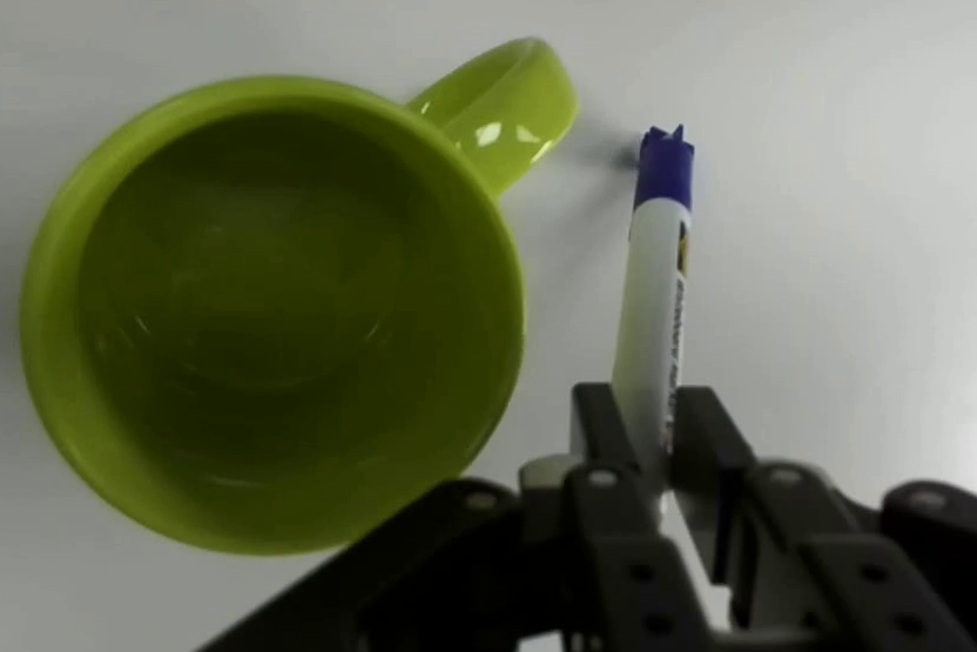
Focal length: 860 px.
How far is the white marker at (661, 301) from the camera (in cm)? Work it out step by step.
Physical size ≈ 1.3 cm
Endpoints: (623, 297), (683, 304)
Size in pixels = √((683 - 623)² + (304 - 297)²) = 60 px
Depth = focal length × physical size / size in pixels = 860 × 1.3 / 60 = 18.6 cm
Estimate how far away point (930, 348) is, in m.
0.306
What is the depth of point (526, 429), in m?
0.266
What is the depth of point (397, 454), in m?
0.176
